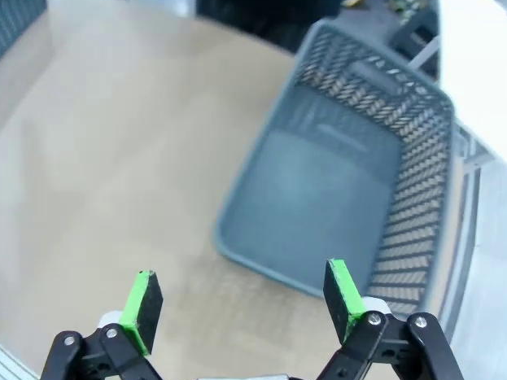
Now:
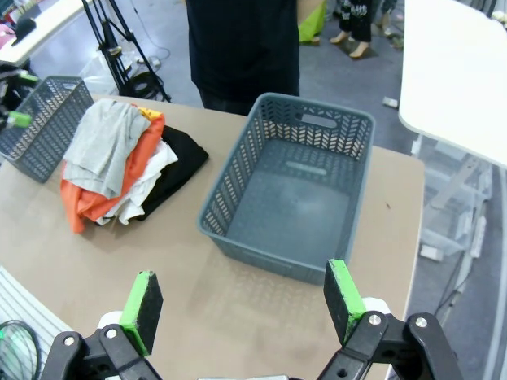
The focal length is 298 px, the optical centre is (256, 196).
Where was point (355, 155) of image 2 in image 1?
[402, 135]
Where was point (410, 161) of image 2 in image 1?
hidden
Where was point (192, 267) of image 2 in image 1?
[174, 270]
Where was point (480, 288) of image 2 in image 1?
hidden
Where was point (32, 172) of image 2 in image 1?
out of view
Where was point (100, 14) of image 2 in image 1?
out of view
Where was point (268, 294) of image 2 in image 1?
[285, 316]
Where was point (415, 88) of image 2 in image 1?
[453, 68]
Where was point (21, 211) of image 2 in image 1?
out of view
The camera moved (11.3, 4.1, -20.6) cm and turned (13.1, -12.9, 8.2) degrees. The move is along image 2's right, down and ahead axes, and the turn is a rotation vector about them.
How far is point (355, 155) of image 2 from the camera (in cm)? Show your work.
Same point in image 1: (402, 135)
Lens distortion: too large to triangulate
Depth ~ 59.0 cm
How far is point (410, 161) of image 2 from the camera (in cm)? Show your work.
Same point in image 1: hidden, so can't triangulate
Depth ~ 59.4 cm
